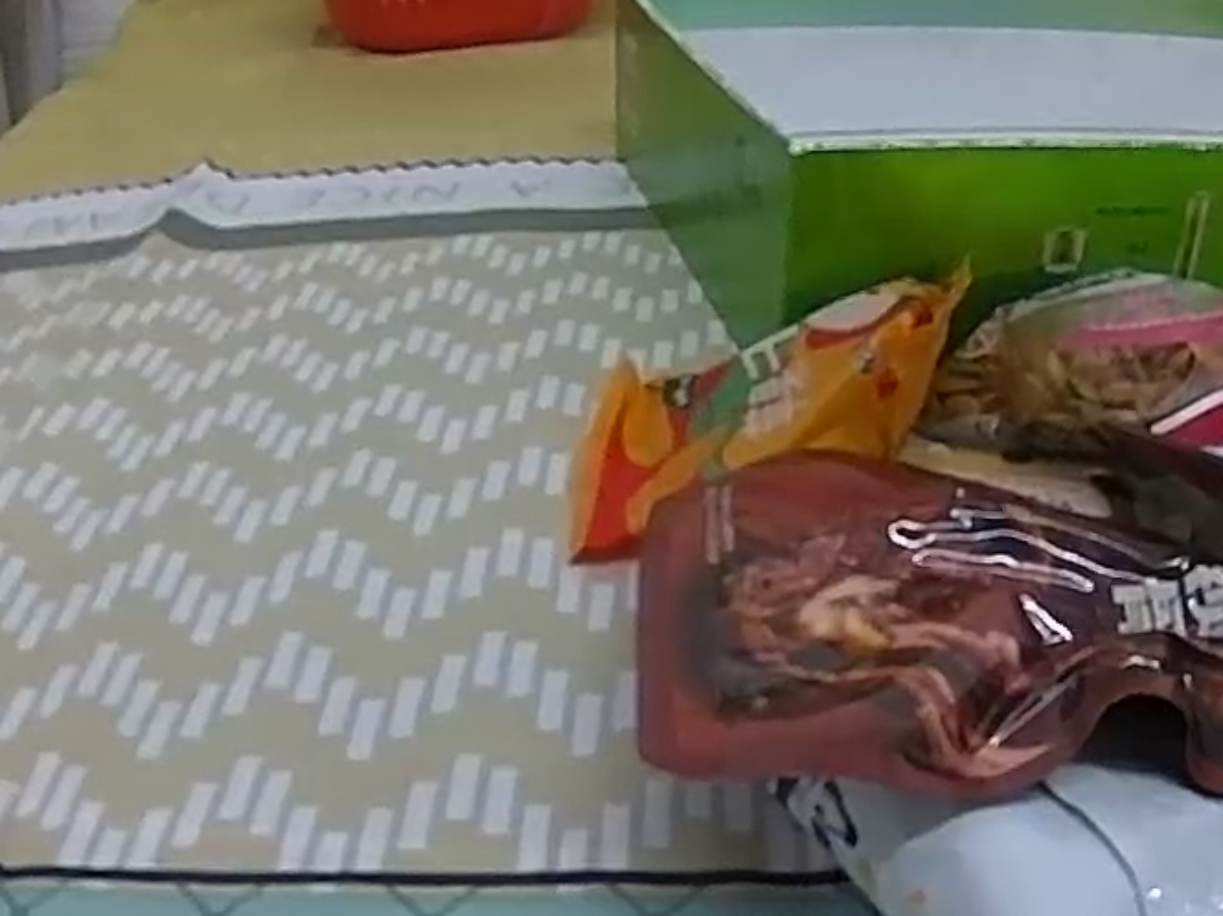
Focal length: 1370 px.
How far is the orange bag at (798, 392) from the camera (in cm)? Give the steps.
Real size ~ 9.0 cm
Endpoints: (568, 481), (946, 336)
Size in the image = sqrt((946 - 568)**2 + (481 - 336)**2) = 405 px
Depth = focal length * real size / size in the image = 1370 * 9.0 / 405 = 30.4 cm
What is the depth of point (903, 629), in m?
0.218
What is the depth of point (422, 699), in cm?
25.1
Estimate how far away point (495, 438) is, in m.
0.323
